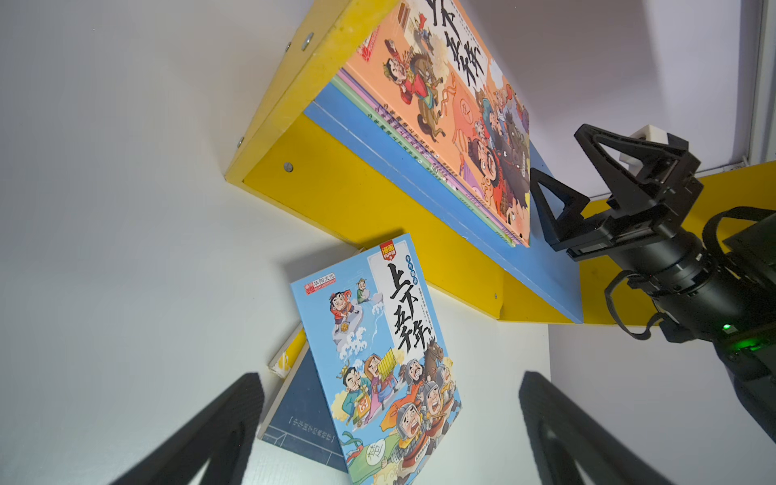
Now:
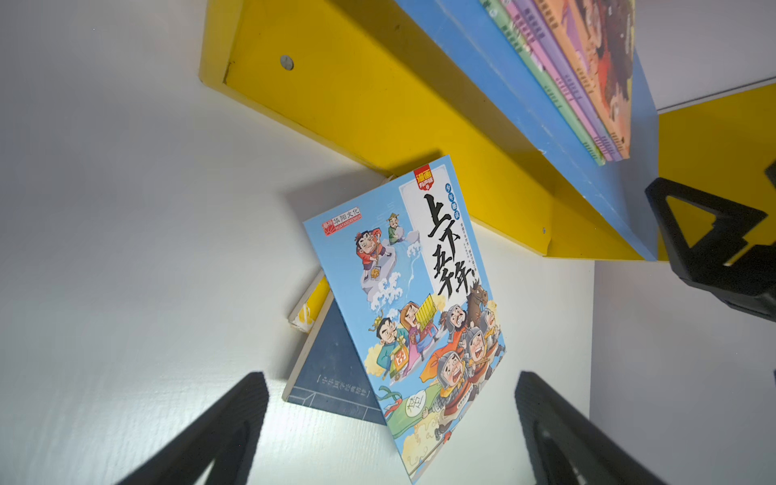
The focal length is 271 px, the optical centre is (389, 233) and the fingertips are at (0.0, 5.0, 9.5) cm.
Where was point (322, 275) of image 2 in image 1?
[301, 327]
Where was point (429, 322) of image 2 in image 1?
[390, 374]
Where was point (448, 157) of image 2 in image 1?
[408, 234]
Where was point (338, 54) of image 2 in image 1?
[326, 161]
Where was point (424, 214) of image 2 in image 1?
[388, 280]
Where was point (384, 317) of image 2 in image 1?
[350, 366]
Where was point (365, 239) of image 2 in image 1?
[337, 298]
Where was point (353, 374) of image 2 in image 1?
[320, 418]
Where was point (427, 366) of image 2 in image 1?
[387, 415]
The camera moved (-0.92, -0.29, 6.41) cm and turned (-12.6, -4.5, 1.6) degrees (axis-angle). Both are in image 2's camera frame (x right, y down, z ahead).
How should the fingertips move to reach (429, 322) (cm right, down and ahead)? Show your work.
In image 1: (390, 374)
Lens distortion: small, but non-square pixels can throw off triangulation
Depth ≈ 25.1 cm
Right of the camera ≈ 3.7 cm
Down from the camera ≈ 7.7 cm
Offset = (right, down, depth) − fingertips = (3.7, 7.7, 25.1) − (0.0, 5.0, 9.5) = (3.7, 2.7, 15.6) cm
If I closed now, would that point be between the fingertips? no
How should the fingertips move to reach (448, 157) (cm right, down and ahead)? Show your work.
In image 1: (408, 234)
Lens distortion: small
Without the rotation = (408, 234) rotated by (12.6, 4.5, -1.6) degrees = (430, 172)
Parallax in x = 430 − 448 = -18 px
Pixels from centre = 430 − 389 = 41 px
Depth = (focal length × move right − pixels from centre × move ahead) ÷ parallax = (271 × (-0.92) − 41 × 6.41) ÷ (-18) = (-249.32 − 262.81) ÷ (-18) = -512.13 ÷ (-18) = 28.5 cm
Right of the camera ≈ 6.2 cm
Down from the camera ≈ -7.5 cm
Offset = (right, down, depth) − fingertips = (6.2, -7.5, 28.5) − (0.0, 5.0, 9.5) = (6.2, -12.5, 19.0) cm
If I closed now, would that point be between the fingertips? no
